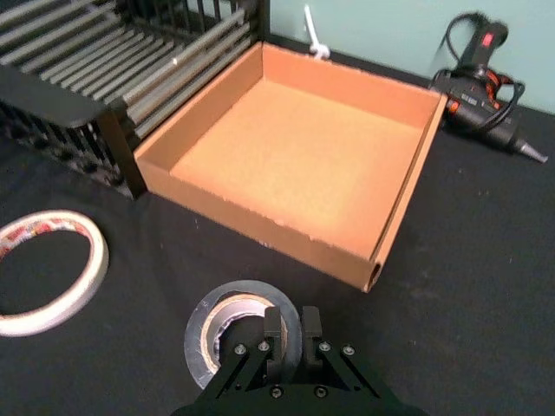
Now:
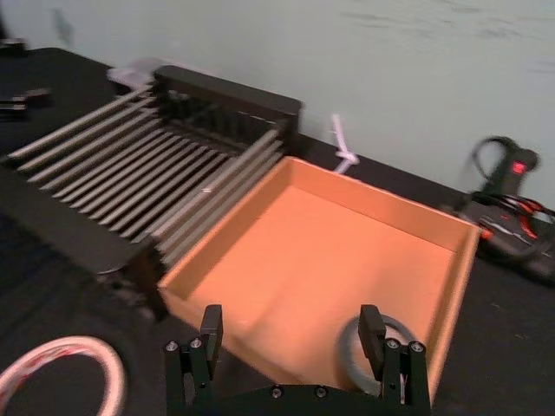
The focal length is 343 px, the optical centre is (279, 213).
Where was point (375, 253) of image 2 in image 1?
[348, 132]
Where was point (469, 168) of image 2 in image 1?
[441, 53]
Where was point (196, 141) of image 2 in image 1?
[163, 38]
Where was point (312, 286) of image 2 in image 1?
[286, 161]
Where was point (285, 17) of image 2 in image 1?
out of view
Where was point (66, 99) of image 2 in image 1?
[12, 3]
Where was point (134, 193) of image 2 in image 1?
[101, 89]
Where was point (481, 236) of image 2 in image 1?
[448, 108]
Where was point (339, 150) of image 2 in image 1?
[311, 44]
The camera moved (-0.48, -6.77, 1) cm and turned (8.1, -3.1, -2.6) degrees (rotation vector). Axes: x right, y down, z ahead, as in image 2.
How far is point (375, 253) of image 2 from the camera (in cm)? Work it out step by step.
In image 1: (348, 132)
Lens distortion: small
Corrected for the turn = (348, 132) rotated by (-8.1, 3.1, 2.6) degrees = (368, 185)
Disparity in y = 185 - 253 = -68 px
Pixels from centre = 185 - 213 = -28 px
Depth = (focal length · move down - pixels from centre · move ahead) / disparity = (343 · (-6.77) - (-28) · 1) / (-68) = (-2322.11 - (-28)) / (-68) = -2294.11 / (-68) = 33.7 cm
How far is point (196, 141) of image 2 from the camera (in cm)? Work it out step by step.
In image 1: (163, 38)
Lens distortion: small
Corrected for the turn = (163, 38) rotated by (-8.1, 3.1, 2.6) degrees = (196, 93)
Disparity in y = 93 - 141 = -48 px
Pixels from centre = 93 - 213 = -120 px
Depth = (focal length · move down - pixels from centre · move ahead) / disparity = (343 · (-6.77) - (-120) · 1) / (-48) = (-2322.11 - (-120)) / (-48) = -2202.11 / (-48) = 45.9 cm
